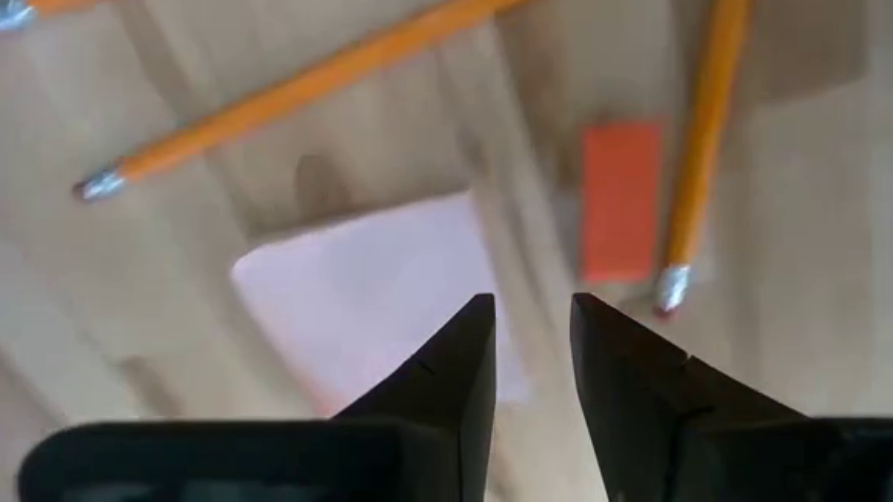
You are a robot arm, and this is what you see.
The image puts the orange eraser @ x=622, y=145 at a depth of 13.9 centimetres.
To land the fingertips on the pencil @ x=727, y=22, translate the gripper 4.7 centimetres to the right, 5.9 centimetres up and 3.6 centimetres forward.
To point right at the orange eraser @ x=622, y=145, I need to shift 2.5 centimetres to the right and 2.8 centimetres up.
